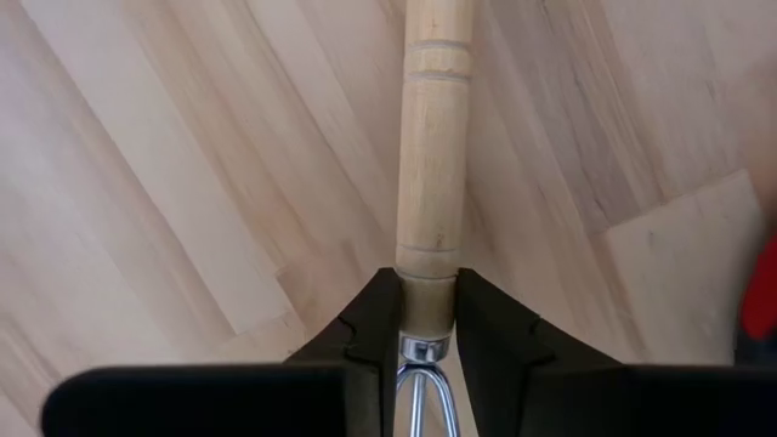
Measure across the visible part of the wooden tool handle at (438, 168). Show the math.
Physical span ~ 1.6 cm
Edge pixels: (400, 167), (464, 170)
Span in the image = sqrt((464 - 400)**2 + (170 - 167)**2) = 64 px
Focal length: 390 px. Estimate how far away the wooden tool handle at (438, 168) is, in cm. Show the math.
Distance from the camera = focal length * physical span / span in the image = 390 * 1.6 / 64 = 9.8 cm
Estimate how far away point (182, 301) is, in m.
0.128
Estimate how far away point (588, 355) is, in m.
0.060
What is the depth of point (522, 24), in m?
0.103
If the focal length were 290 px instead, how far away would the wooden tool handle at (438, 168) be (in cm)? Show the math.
Distance from the camera = focal length * physical span / span in the image = 290 * 1.6 / 64 = 7.2 cm
